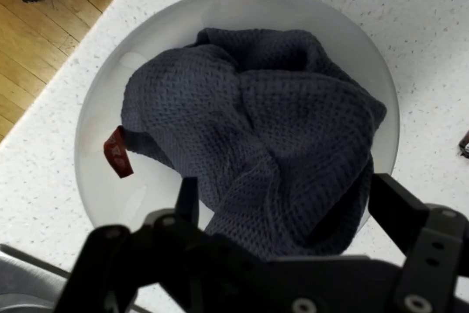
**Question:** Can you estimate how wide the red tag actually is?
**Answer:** 1.3 centimetres

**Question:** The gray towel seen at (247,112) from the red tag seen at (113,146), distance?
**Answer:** 9.2 centimetres

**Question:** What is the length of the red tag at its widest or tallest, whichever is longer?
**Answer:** 2.9 centimetres

